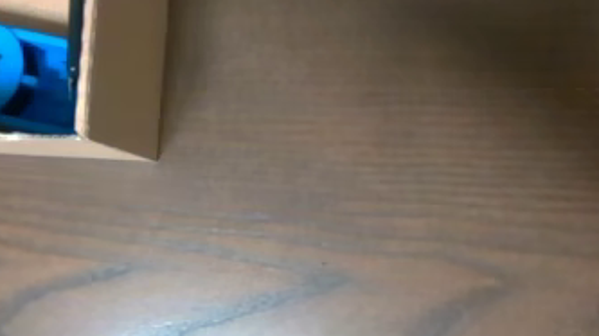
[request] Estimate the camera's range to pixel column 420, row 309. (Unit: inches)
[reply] The camera is 12.0 in from pixel column 420, row 309.
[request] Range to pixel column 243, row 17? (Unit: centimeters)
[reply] I'd estimate 32.2 cm.
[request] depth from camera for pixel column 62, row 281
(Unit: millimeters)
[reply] I'd estimate 313 mm.
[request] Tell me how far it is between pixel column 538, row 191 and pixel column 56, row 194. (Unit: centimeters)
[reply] My estimate is 25.8 cm.
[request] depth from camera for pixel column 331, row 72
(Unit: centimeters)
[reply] 31.7 cm from the camera.
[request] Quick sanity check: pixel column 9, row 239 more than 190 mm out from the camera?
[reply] Yes
